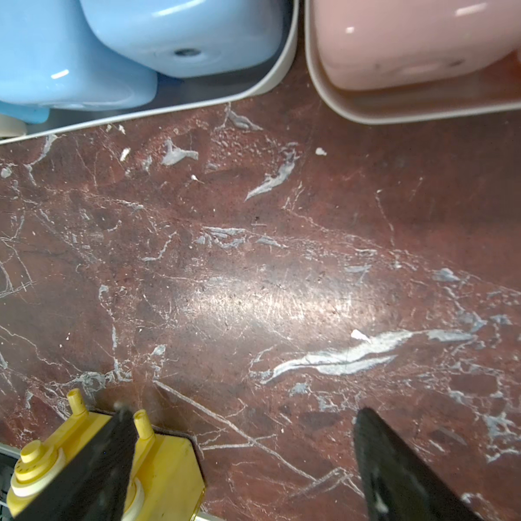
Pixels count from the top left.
my fingertips and the yellow sharpener, less than 8.1 cm apart?
[A] No
[B] Yes
Answer: A
